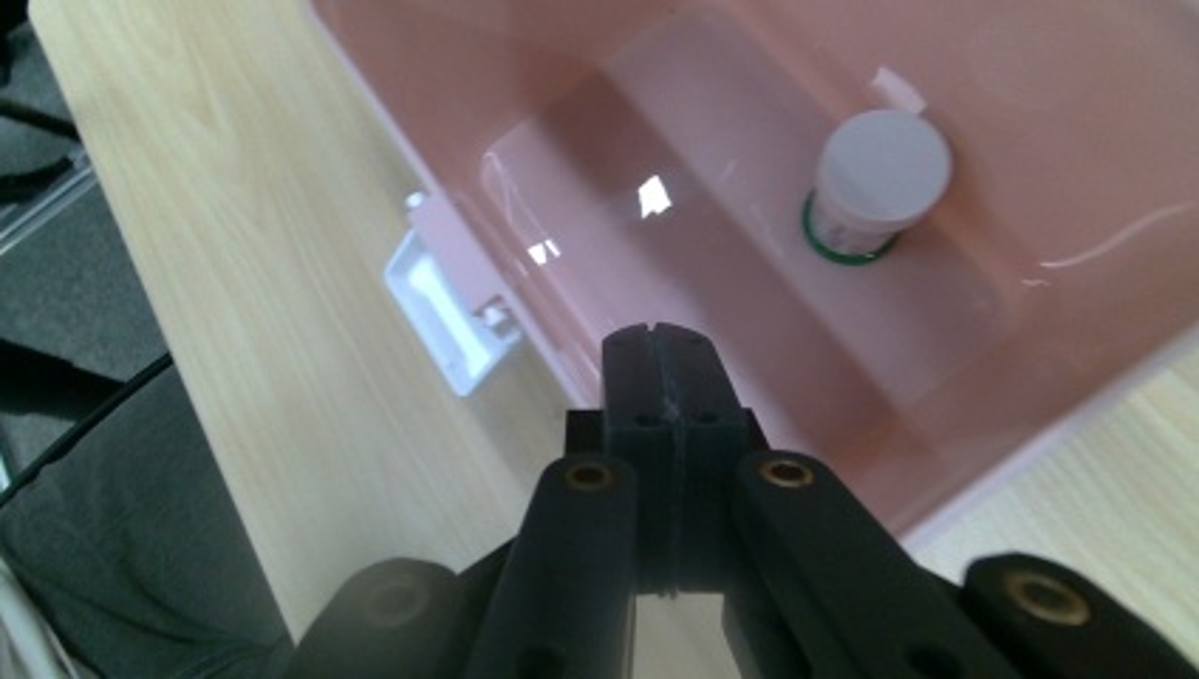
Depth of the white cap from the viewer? 0.201 m
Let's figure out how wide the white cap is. 0.038 m
